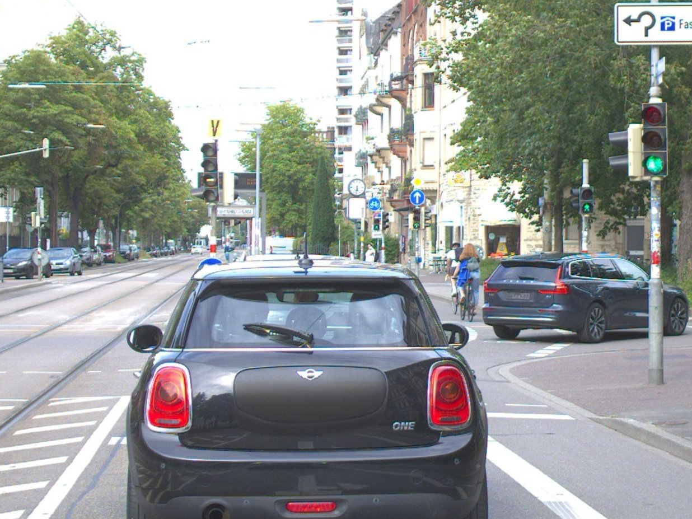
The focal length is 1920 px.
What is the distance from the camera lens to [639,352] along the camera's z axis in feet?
95.0

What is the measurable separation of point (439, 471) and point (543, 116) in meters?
38.6

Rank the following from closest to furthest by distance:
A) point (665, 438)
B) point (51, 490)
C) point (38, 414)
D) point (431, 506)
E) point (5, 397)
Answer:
point (431, 506) < point (51, 490) < point (665, 438) < point (38, 414) < point (5, 397)

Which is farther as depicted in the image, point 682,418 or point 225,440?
point 682,418

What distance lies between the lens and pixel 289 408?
842cm

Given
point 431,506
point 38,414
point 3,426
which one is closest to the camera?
point 431,506

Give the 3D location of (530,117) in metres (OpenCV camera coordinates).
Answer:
(5.00, -3.81, 51.85)

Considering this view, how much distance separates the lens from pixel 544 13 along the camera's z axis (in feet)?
148

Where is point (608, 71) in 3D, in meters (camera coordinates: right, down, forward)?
(5.59, -3.98, 40.79)

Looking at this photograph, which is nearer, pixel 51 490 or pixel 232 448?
pixel 232 448

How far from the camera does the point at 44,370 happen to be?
2334 centimetres

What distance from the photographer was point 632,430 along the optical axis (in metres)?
16.8

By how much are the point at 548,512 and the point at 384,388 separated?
306cm

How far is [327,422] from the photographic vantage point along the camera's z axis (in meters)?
8.38

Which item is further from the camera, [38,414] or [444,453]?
[38,414]

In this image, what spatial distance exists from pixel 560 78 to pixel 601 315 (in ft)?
38.6

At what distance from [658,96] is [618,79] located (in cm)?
131

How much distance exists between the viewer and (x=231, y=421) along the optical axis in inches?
329

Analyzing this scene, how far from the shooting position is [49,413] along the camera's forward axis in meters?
17.7

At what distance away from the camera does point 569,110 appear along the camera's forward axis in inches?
1739

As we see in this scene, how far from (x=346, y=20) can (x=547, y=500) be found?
45.0 m

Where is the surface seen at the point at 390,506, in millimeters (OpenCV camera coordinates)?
(193, 1063, 8293)

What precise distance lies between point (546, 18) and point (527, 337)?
35.3 ft
